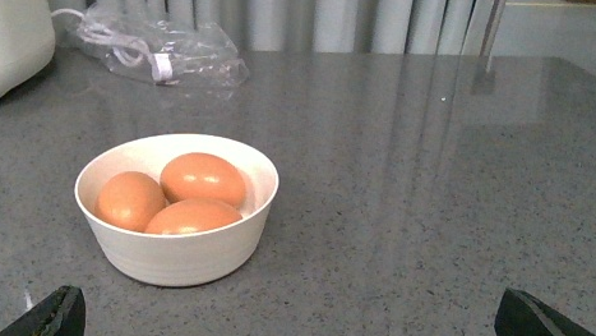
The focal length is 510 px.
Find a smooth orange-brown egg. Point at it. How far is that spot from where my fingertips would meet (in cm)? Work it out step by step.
Where the fingertips would meet: at (280, 303), depth ~ 10.0 cm
Smooth orange-brown egg: at (193, 175), depth ~ 32.2 cm
Forward = object depth - fingertip depth = 32.2 - 10.0 = 22.2 cm
Right of the fingertips ~ -3.8 cm
Down from the fingertips ~ -3.1 cm
Straight-line distance = sqrt(forward**2 + right**2 + down**2) = sqrt(22.2**2 + (-3.8)**2 + (-3.1)**2) = 22.7 cm
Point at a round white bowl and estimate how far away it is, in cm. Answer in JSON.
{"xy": [184, 259], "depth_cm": 26.5}
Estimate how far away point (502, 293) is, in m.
0.286
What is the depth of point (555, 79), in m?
0.602
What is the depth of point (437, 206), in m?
0.366
